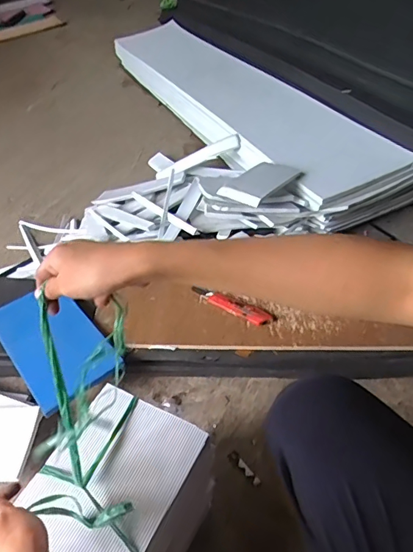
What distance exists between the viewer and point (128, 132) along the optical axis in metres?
1.536

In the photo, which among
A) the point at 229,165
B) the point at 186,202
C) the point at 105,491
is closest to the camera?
the point at 105,491

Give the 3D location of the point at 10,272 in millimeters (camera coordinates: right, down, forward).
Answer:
(-454, -9, 1075)

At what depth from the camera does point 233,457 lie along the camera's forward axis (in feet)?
2.514

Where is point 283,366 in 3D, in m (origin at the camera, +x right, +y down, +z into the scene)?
(0.138, 0.161, 0.835)

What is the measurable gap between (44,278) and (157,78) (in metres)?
1.436

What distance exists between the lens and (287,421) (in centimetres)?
40.1

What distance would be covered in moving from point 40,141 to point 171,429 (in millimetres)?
1311

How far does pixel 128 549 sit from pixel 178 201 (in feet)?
2.709

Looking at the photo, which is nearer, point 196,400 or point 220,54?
point 196,400

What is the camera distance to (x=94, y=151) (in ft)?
4.836

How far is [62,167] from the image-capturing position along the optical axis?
146.2 centimetres

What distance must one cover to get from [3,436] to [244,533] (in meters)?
0.415

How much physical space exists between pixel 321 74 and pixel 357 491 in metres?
1.254

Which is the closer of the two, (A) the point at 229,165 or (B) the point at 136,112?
(A) the point at 229,165

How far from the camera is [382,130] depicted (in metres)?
1.127

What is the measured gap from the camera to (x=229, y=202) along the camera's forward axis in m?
0.972

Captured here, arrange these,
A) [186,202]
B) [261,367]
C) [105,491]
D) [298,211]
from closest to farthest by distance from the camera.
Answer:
[105,491] < [261,367] < [298,211] < [186,202]

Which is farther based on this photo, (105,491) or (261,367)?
(261,367)

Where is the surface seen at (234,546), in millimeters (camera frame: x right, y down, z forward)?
(40, 378, 668)

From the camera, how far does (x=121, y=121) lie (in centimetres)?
158.9

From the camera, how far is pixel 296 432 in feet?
1.302

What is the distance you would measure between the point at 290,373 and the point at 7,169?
3.847ft
